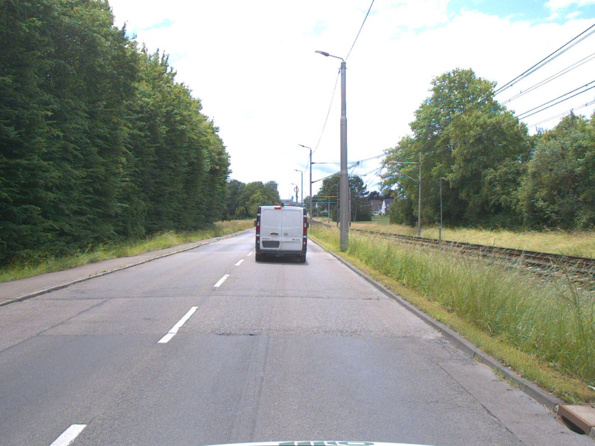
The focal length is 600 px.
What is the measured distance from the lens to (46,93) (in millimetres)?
23519

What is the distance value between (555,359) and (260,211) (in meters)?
14.9

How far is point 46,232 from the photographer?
24108 millimetres

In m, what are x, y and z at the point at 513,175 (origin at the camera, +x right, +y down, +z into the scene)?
(20.02, -4.24, 55.78)

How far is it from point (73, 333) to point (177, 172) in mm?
40115

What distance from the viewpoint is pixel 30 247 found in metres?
22.9

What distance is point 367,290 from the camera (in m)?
13.6

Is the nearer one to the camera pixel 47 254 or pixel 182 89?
pixel 47 254

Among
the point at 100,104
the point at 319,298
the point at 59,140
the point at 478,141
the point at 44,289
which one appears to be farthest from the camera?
the point at 478,141

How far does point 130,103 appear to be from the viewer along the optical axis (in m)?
35.7

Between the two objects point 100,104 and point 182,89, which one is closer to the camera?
point 100,104

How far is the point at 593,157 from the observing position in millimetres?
42059

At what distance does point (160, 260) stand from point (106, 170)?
8.72 m

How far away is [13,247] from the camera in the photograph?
21.1 meters

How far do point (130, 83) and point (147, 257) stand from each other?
9.89 metres

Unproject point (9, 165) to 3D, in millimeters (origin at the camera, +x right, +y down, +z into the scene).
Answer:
(-9782, -1872, 20363)

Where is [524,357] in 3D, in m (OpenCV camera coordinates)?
(2.42, 1.37, 6.41)

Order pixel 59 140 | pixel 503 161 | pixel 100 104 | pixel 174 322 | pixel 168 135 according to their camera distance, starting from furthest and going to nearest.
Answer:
pixel 503 161, pixel 168 135, pixel 100 104, pixel 59 140, pixel 174 322

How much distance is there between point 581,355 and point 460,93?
7226 cm

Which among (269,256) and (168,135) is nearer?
(269,256)

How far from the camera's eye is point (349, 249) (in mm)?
25717

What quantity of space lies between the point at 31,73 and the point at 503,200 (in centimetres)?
4421

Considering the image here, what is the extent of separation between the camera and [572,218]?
4781 cm
